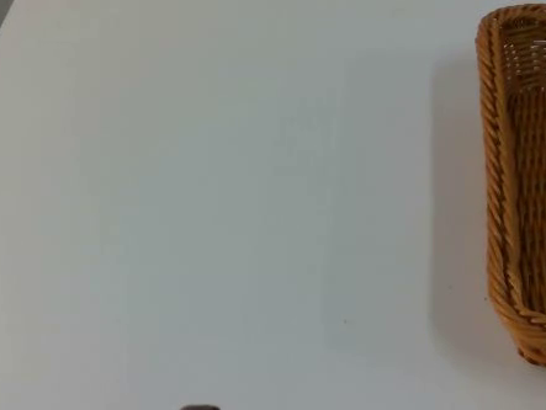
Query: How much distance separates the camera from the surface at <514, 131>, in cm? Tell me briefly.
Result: Relative to the camera, the surface at <514, 131> sits at a depth of 56.0 centimetres.
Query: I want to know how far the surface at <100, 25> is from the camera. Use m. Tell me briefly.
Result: In camera coordinates, the surface at <100, 25> has a depth of 0.701 metres.
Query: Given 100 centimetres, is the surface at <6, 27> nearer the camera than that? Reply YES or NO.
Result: YES.
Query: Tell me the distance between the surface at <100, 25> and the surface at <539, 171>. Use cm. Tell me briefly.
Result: Taking depth into account, the surface at <100, 25> and the surface at <539, 171> are 40.6 centimetres apart.
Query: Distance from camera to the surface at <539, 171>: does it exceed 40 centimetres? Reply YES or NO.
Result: YES.
